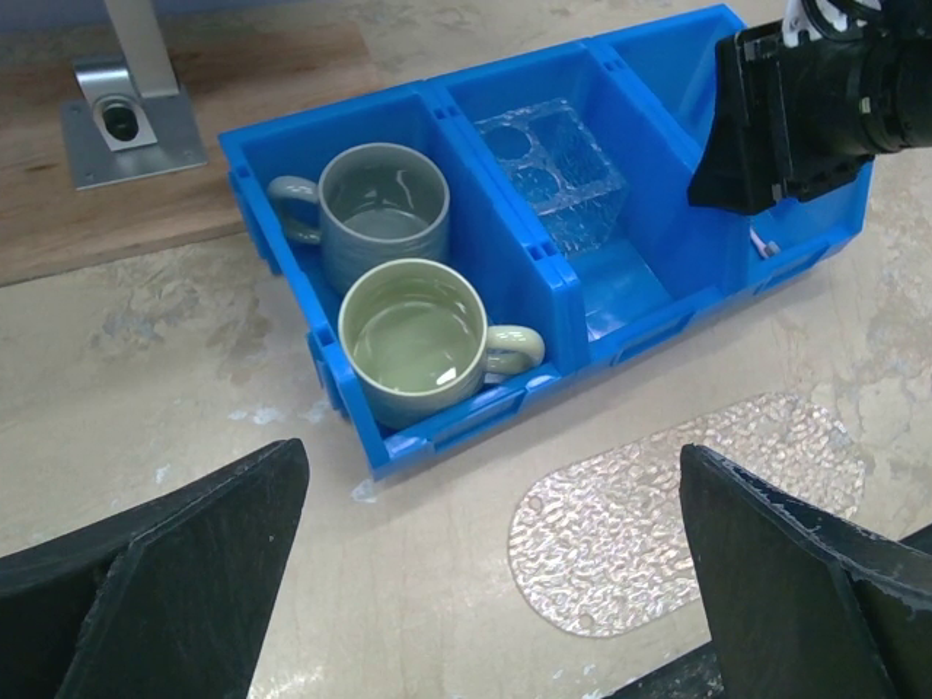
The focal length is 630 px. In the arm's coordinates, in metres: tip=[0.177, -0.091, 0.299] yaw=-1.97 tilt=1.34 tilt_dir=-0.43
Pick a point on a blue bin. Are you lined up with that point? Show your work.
Blue bin: at (610, 294)
Where the gripper would land if lowered vertically: (443, 606)
Offset right in the image ~ 0.126 m
Offset up in the image ~ 0.251 m
Image right, in the arm's axes = (cos(yaw), sin(yaw)) = (cos(-1.97), sin(-1.97)) = (-0.389, -0.921)
Image up, in the arm's axes = (-sin(yaw), cos(yaw)) = (0.921, -0.389)
Move = offset right * image right + offset up * image up = 0.126 * (-0.389, -0.921) + 0.251 * (0.921, -0.389) = (0.182, -0.214) m
Target = tip + move = (0.177, -0.091) + (0.182, -0.214) = (0.359, -0.305) m
Length of the move = sqrt(0.182**2 + (-0.214)**2) = 0.281 m
Lined up (within 0.02 m)? 0.281 >= 0.02, so no
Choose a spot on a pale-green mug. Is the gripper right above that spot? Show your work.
Pale-green mug: at (421, 342)
Where the gripper would land if lowered vertically: (443, 606)
Offset right in the image ~ -0.027 m
Offset up in the image ~ 0.168 m
Image right, in the arm's axes = (cos(yaw), sin(yaw)) = (cos(-1.97), sin(-1.97)) = (-0.389, -0.921)
Image up, in the arm's axes = (-sin(yaw), cos(yaw)) = (0.921, -0.389)
Move = offset right * image right + offset up * image up = -0.027 * (-0.389, -0.921) + 0.168 * (0.921, -0.389) = (0.165, -0.040) m
Target = tip + move = (0.177, -0.091) + (0.165, -0.040) = (0.342, -0.131) m
Length of the move = sqrt(0.165**2 + (-0.040)**2) = 0.170 m
Lined up (within 0.02 m)? 0.170 >= 0.02, so no
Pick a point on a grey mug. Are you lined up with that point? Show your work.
Grey mug: at (379, 195)
Where the gripper would land if lowered vertically: (443, 606)
Offset right in the image ~ -0.070 m
Offset up in the image ~ 0.290 m
Image right, in the arm's axes = (cos(yaw), sin(yaw)) = (cos(-1.97), sin(-1.97)) = (-0.389, -0.921)
Image up, in the arm's axes = (-sin(yaw), cos(yaw)) = (0.921, -0.389)
Move = offset right * image right + offset up * image up = -0.070 * (-0.389, -0.921) + 0.290 * (0.921, -0.389) = (0.294, -0.048) m
Target = tip + move = (0.177, -0.091) + (0.294, -0.048) = (0.471, -0.139) m
Length of the move = sqrt(0.294**2 + (-0.048)**2) = 0.298 m
Lined up (within 0.02 m)? 0.298 >= 0.02, so no
